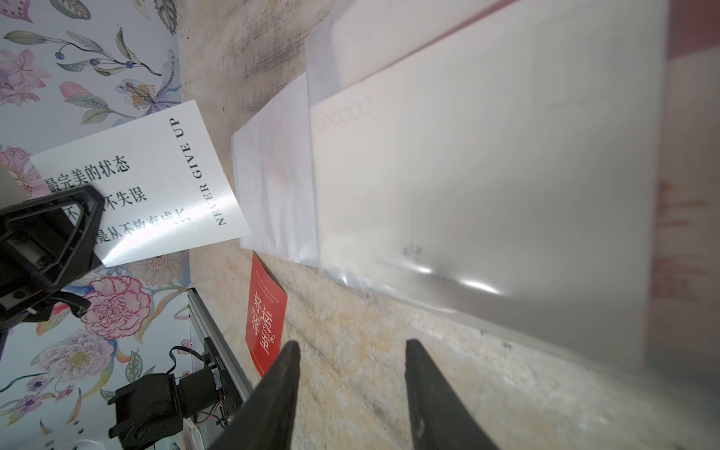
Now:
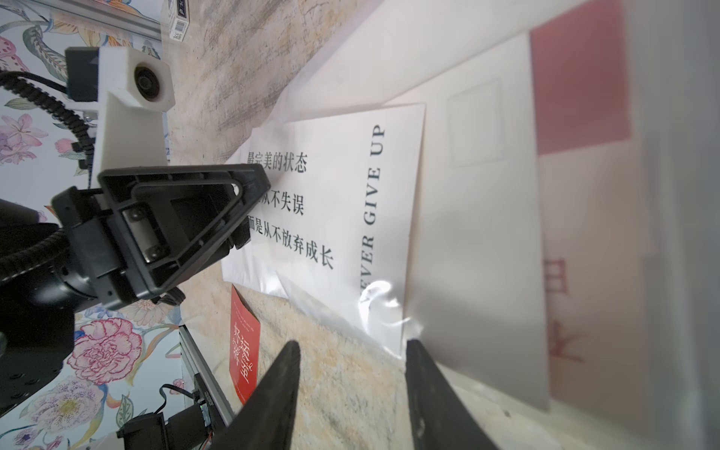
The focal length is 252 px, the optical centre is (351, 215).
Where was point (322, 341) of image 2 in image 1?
[372, 323]
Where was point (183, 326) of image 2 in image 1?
[193, 289]
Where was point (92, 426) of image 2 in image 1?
[102, 378]
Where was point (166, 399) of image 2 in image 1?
[176, 362]
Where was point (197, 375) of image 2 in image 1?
[207, 338]
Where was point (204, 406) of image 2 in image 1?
[215, 370]
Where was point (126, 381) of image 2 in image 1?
[135, 338]
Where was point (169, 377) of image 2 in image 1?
[177, 338]
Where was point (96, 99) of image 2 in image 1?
moved
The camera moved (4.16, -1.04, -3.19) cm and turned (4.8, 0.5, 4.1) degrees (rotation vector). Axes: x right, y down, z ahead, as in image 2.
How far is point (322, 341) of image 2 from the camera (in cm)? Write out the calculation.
Same point in image 1: (372, 323)
Lens distortion: small, but non-square pixels can throw off triangulation
Estimated depth ~ 20.1 cm
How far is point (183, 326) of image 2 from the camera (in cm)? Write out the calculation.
Same point in image 1: (193, 289)
Lens distortion: small
Without the rotation = (193, 289) rotated by (-4.8, -0.5, -4.1) degrees = (192, 325)
Parallax in x = 192 - 183 = 9 px, too small to triangulate
Estimated depth ~ 70.1 cm
